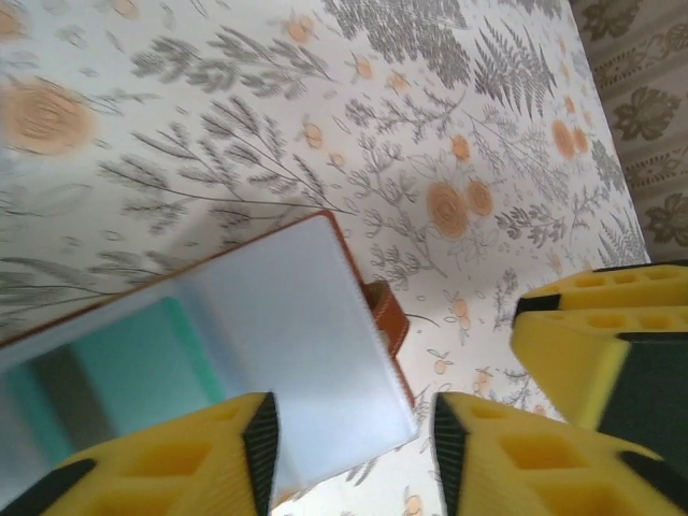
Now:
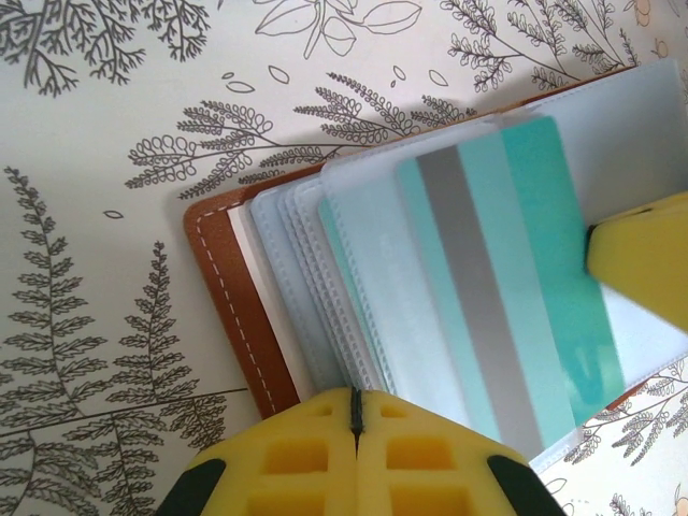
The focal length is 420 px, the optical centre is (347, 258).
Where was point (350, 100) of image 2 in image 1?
[23, 274]
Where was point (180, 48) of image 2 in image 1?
out of view
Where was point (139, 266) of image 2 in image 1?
out of view
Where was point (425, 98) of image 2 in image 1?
[101, 254]
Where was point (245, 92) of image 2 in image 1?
out of view
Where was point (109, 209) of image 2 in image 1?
out of view
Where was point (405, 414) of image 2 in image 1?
on the gripper
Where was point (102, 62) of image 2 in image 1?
out of view
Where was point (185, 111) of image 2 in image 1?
out of view
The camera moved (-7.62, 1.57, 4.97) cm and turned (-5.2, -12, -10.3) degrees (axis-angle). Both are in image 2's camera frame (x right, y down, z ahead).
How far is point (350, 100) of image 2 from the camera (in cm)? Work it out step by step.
Same point in image 1: (23, 274)
Lens distortion: small
With the camera's turn undone = (23, 274) rotated by (5.2, 12, 10.3) degrees = (149, 192)
Shift in x = 149 − 350 = -201 px
Pixels from centre = 149 − 347 = -198 px
Depth = (focal length × move right − pixels from centre × move ahead) / shift = (420 × (-7.62) − (-198) × 4.97) / (-201) = (-3200.4 − (-984.06)) / (-201) = -2216.34 / (-201) = 11.0 cm
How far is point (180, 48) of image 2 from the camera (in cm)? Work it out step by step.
Same point in image 1: out of view, so can't triangulate
Depth by eye ≈ 9.0 cm
